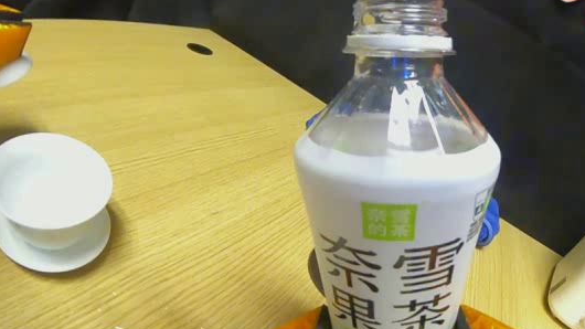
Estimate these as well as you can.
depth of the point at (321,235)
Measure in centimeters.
About 9.2 centimeters.

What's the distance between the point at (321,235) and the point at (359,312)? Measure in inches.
About 1.2 inches.

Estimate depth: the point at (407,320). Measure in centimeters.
About 9.0 centimeters.

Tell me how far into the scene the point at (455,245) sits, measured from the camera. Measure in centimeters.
About 8.0 centimeters.

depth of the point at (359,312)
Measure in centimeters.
About 9.6 centimeters.

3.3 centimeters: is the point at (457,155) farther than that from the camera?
Yes.

